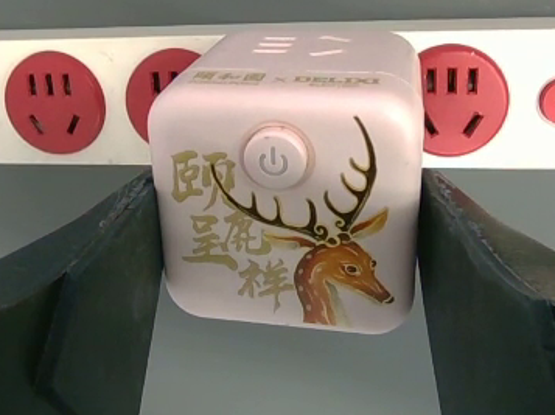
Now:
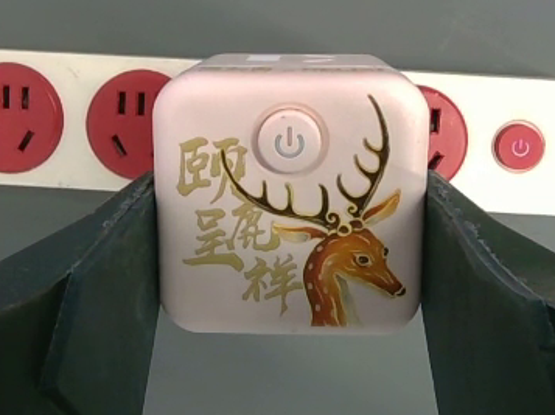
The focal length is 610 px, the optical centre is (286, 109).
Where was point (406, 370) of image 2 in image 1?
hidden
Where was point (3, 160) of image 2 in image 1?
[56, 143]
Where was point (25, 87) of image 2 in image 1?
[65, 74]
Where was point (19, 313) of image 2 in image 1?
on the gripper
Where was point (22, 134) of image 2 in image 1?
[69, 118]
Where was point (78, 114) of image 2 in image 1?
[117, 96]
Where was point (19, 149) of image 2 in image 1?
[68, 132]
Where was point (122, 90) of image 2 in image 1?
[155, 71]
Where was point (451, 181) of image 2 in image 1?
[493, 140]
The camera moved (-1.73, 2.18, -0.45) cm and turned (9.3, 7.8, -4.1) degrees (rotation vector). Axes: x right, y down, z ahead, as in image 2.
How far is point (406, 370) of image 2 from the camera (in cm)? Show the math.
Same point in image 1: hidden, so can't triangulate
Depth by eye ≈ 23.4 cm
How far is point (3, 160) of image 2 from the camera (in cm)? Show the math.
Same point in image 1: (56, 143)
Lens distortion: small
With the camera's turn undone = (56, 143) rotated by (-9.3, -7.8, 4.1) degrees = (-57, 228)
Disparity in y = 228 - 160 = 68 px
Pixels from centre = 228 - 109 = 119 px
Depth = (focal length * move down - pixels from centre * move ahead) / disparity = (610 * 2.18 - 119 * (-0.45)) / 68 = (1329.8 - (-53.55)) / 68 = 1383.35 / 68 = 20.3 cm
